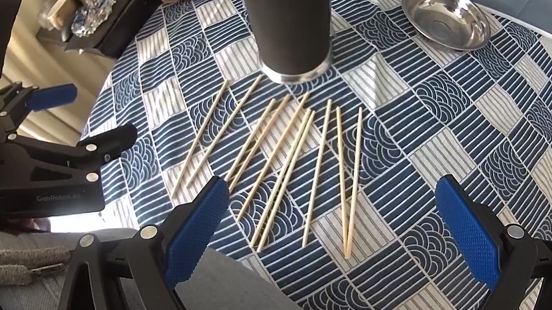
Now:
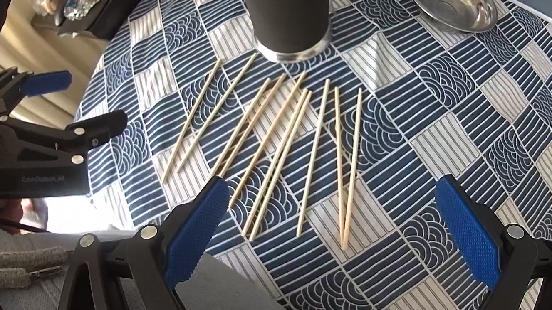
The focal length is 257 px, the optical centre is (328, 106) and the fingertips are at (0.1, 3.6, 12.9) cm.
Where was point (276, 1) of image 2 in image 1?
[280, 26]
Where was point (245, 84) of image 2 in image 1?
[251, 104]
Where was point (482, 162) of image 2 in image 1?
[478, 174]
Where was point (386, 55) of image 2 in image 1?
[384, 75]
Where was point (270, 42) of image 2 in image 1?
[274, 64]
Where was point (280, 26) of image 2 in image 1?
[284, 49]
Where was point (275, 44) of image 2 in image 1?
[279, 66]
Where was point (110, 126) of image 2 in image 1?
[121, 141]
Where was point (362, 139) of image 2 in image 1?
[363, 155]
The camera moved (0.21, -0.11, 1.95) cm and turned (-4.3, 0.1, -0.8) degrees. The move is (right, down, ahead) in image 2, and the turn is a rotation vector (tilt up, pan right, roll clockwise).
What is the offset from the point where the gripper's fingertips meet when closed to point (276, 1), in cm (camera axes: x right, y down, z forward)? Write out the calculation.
Same point in image 1: (280, 26)
Lens distortion: small
Without the rotation = (280, 26) rotated by (4.3, -0.1, 0.8) degrees = (280, 4)
Parallax in x = 280 − 276 = 4 px, too small to triangulate
Depth ≈ 24.7 cm
Right of the camera ≈ -5.5 cm
Down from the camera ≈ -10.9 cm
From the fingertips = (right, down, depth) − fingertips = (-5.5, -10.9, 24.7) − (0.1, 3.6, 12.9) = (-5.6, -14.5, 11.8) cm
Between the fingers? no
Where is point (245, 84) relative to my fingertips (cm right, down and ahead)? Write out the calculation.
Same point in image 1: (251, 104)
Lens distortion: small
Without the rotation = (251, 104) rotated by (4.3, -0.1, 0.8) degrees = (250, 84)
Parallax in x = 250 − 245 = 5 px, too small to triangulate
Depth ≈ 32.6 cm
Right of the camera ≈ -11.1 cm
Down from the camera ≈ -2.9 cm
From the fingertips = (right, down, depth) − fingertips = (-11.1, -2.9, 32.6) − (0.1, 3.6, 12.9) = (-11.2, -6.5, 19.7) cm
Between the fingers? no
